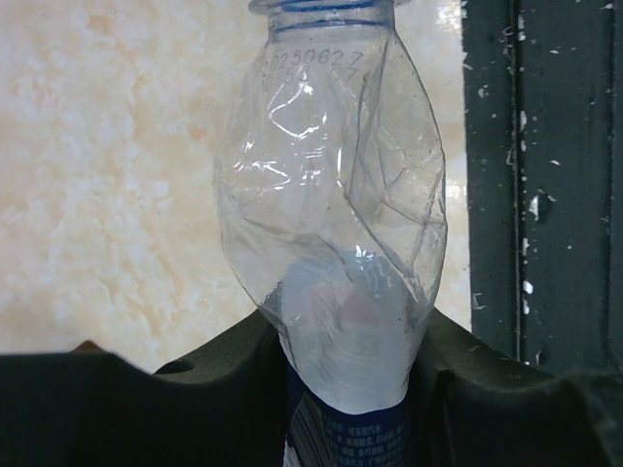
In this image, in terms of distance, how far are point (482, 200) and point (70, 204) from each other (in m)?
0.34

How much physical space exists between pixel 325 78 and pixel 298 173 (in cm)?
1.9

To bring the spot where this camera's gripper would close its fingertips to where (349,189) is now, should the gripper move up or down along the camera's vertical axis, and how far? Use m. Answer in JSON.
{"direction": "up", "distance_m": 0.028}

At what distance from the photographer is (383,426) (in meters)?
0.09

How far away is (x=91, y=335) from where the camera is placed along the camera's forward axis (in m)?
0.39

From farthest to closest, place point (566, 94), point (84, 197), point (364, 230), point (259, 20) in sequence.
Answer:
point (84, 197) > point (259, 20) > point (566, 94) > point (364, 230)

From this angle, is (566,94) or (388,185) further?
(566,94)

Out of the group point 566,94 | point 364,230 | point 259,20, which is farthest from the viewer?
point 259,20

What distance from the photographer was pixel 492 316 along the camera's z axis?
32.4 cm

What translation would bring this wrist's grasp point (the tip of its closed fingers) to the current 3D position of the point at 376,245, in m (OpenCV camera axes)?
(-0.001, -0.017, -0.070)

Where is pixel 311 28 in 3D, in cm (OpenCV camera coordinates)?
(0.0, -4.0, 8.1)

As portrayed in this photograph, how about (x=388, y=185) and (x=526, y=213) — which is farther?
(x=526, y=213)

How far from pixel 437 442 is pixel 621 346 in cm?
30.7

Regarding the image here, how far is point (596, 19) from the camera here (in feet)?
0.89

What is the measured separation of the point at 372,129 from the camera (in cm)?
8.3

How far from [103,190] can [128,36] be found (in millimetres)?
125

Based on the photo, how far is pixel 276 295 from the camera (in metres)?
0.08

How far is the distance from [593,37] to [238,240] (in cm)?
31.2

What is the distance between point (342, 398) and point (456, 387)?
24 mm

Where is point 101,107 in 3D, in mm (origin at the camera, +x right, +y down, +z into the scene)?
(-169, -102, 354)

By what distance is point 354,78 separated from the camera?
0.269 ft

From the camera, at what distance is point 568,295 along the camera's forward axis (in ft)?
1.00

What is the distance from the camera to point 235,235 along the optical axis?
8.9 cm

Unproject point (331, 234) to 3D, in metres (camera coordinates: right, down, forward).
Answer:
(0.004, 0.000, 0.078)

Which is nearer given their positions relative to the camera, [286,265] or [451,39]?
[286,265]

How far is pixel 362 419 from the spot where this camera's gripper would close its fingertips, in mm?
68

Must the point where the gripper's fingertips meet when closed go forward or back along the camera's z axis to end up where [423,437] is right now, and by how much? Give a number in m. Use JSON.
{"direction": "back", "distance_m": 0.056}
